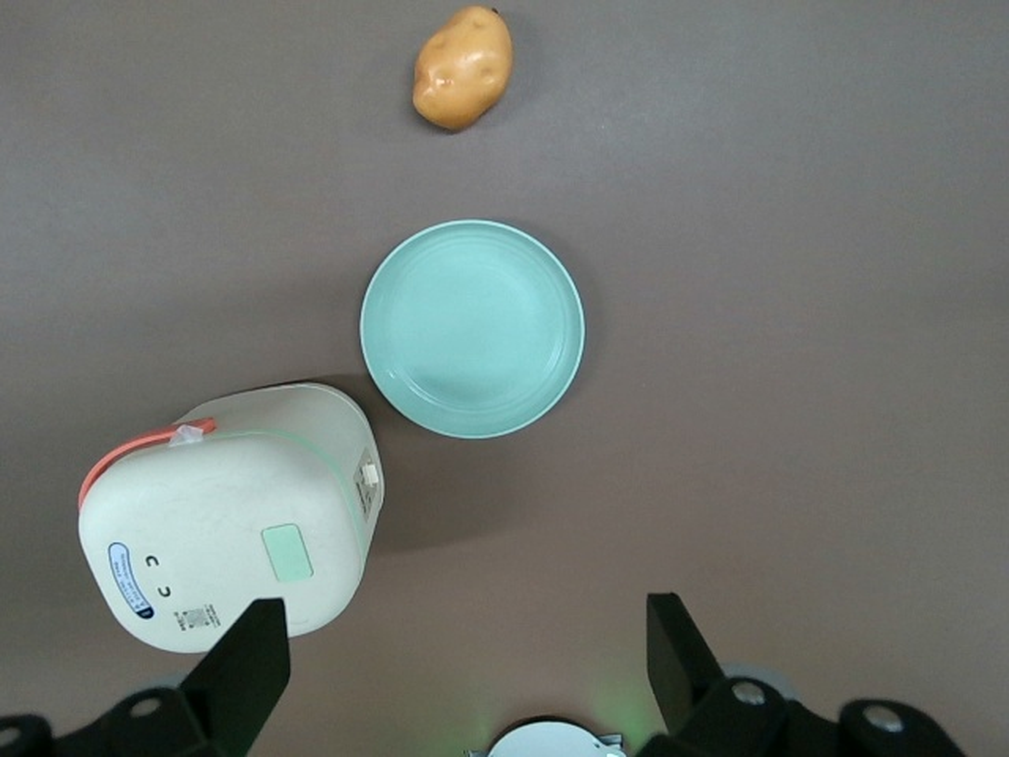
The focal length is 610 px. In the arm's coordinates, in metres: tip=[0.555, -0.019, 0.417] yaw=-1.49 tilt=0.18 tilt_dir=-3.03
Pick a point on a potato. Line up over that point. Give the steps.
Potato: at (464, 63)
Spot straight below the gripper: (499, 299)
Gap right in the picture ~ -0.019 m
Gap up in the picture ~ 0.187 m
Picture right, in the arm's axes = (cos(yaw), sin(yaw)) = (cos(-1.49), sin(-1.49)) = (0.081, -0.997)
Picture up, in the arm's axes = (-sin(yaw), cos(yaw)) = (0.997, 0.081)
Move = gap right * picture right + gap up * picture up = -0.019 * (0.081, -0.997) + 0.187 * (0.997, 0.081) = (0.185, 0.034) m
New position = tip + move = (0.555, -0.019) + (0.185, 0.034) = (0.740, 0.015) m
Length of the move = sqrt(0.185**2 + 0.034**2) = 0.188 m
Already lined up (within 0.02 m)? 0.188 >= 0.02, so no
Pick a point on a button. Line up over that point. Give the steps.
Button: at (286, 544)
Spot straight below the gripper: (499, 299)
Gap right in the picture ~ -0.149 m
Gap up in the picture ~ -0.136 m
Picture right, in the arm's axes = (cos(yaw), sin(yaw)) = (cos(-1.49), sin(-1.49)) = (0.081, -0.997)
Picture up, in the arm's axes = (-sin(yaw), cos(yaw)) = (0.997, 0.081)
Move = gap right * picture right + gap up * picture up = -0.149 * (0.081, -0.997) + (-0.136) * (0.997, 0.081) = (-0.148, 0.138) m
New position = tip + move = (0.555, -0.019) + (-0.148, 0.138) = (0.407, 0.119) m
Length of the move = sqrt((-0.148)**2 + 0.138**2) = 0.202 m
Already lined up (within 0.02 m)? 0.202 >= 0.02, so no
